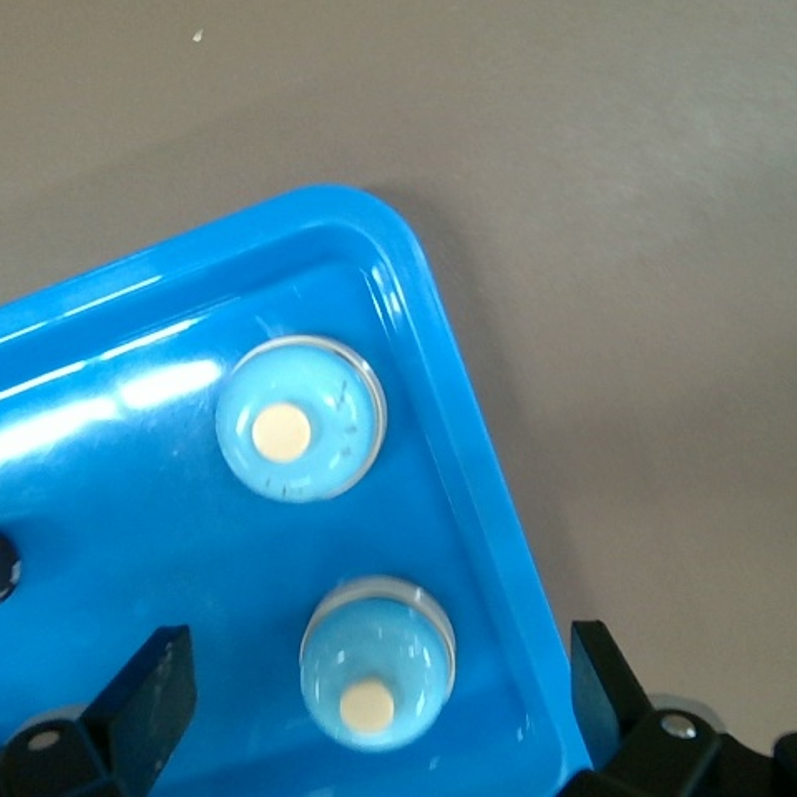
* **the blue bell depth from viewpoint (mm):** 237
* **the blue bell breadth (mm):** 61
